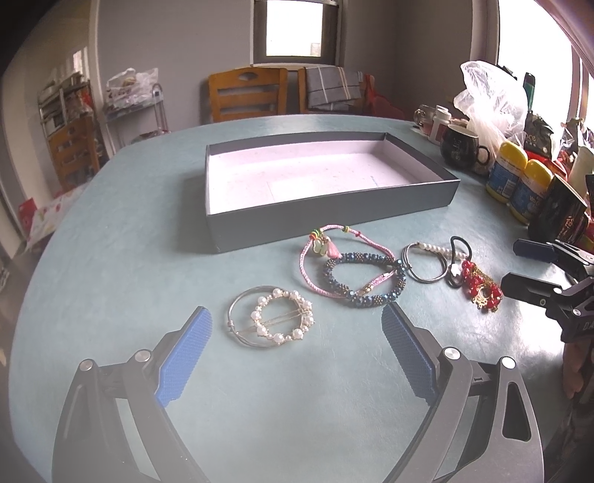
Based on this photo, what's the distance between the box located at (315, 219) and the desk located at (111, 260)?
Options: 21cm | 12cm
21cm
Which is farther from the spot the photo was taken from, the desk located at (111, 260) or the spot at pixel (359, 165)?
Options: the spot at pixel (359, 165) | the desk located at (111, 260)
the spot at pixel (359, 165)
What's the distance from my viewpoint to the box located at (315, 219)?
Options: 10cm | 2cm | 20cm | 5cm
20cm
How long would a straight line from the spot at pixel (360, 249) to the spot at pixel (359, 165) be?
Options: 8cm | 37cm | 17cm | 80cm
17cm
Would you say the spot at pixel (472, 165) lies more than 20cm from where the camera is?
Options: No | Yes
Yes
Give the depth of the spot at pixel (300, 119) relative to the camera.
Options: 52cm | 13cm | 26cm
52cm
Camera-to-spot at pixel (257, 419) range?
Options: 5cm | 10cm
10cm
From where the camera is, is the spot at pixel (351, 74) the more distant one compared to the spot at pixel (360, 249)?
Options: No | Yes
Yes
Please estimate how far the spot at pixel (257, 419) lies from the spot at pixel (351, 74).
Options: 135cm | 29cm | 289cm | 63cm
135cm
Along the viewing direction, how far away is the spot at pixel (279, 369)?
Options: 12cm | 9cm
12cm
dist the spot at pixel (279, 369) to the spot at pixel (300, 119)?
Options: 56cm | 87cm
56cm
